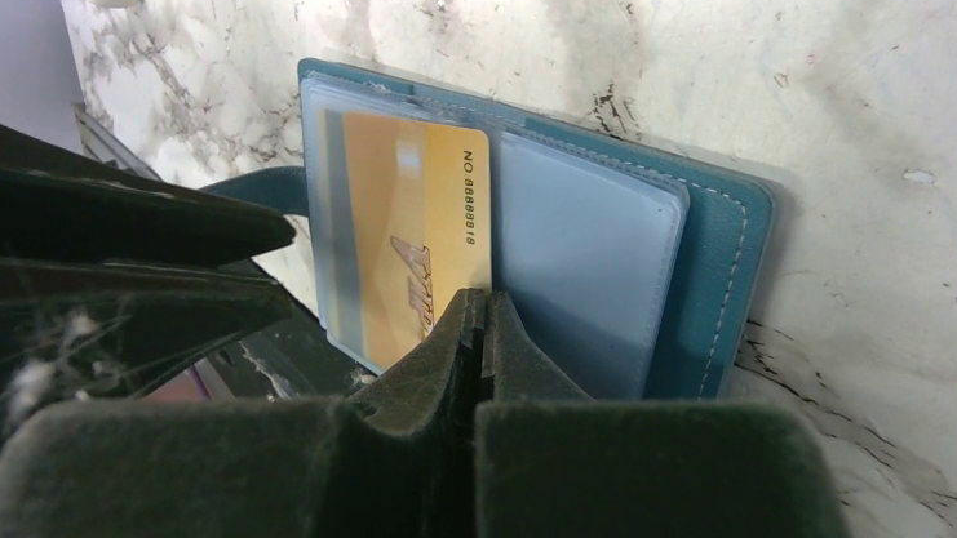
[request] can u tell if the gold credit card is left or right of gripper
[reply] left
[request] What depth would a depth sensor at the camera report for the gold credit card in millimeters? No need to be exact.
[reply] 156
